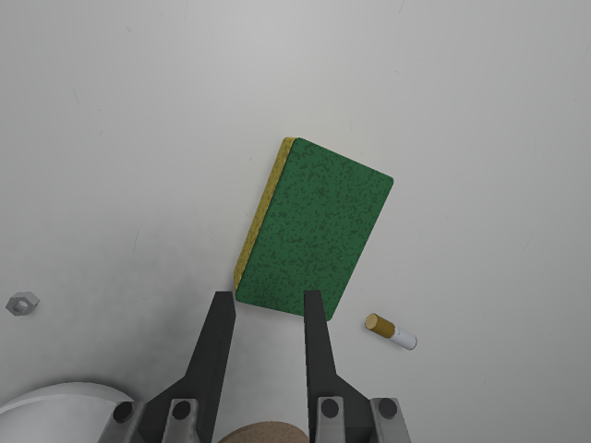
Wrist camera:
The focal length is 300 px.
How much distance separates the camera from the bowl @ (59, 413)? I need it in millimeters. Number only. 211
The sponge @ (308, 228) or the battery @ (391, 331), farther from camera? battery
Tell me how far into the scene the spot at pixel (170, 268) sits, measured from the camera. I need it in millimeters. Number only. 204
From this vantage point, how far off is the spot at pixel (174, 75)? I need it in millimeters. Number only. 172
From the camera's point of view, which is nearer: the nut @ (20, 308) or the spot at pixel (557, 126)? nut @ (20, 308)
Is it the spot at pixel (257, 380) or the spot at pixel (60, 225) that's farther from the camera? spot at pixel (257, 380)
